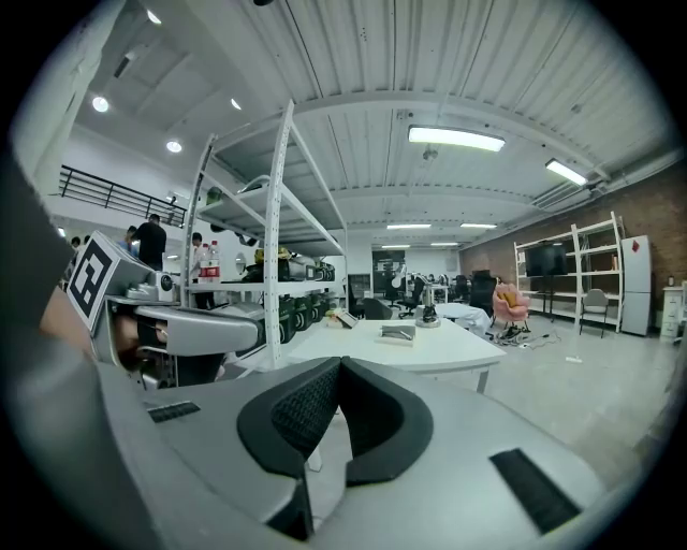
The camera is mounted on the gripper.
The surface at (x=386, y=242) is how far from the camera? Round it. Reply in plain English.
The distance between the lens and the surface at (x=386, y=242) is 16 ft.
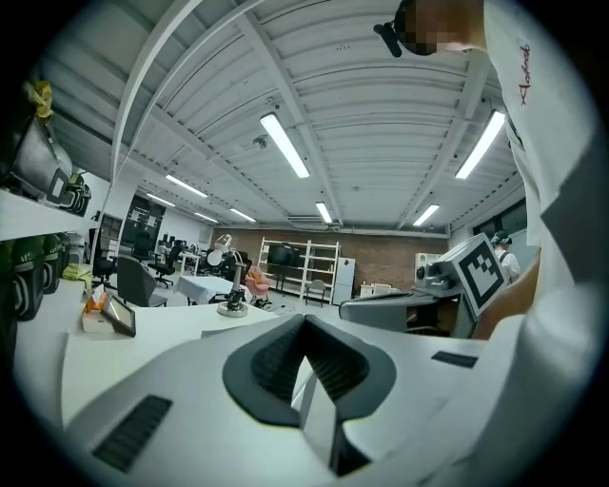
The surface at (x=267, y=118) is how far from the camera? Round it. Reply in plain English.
The distance between the lens and the surface at (x=267, y=118) is 4 ft.
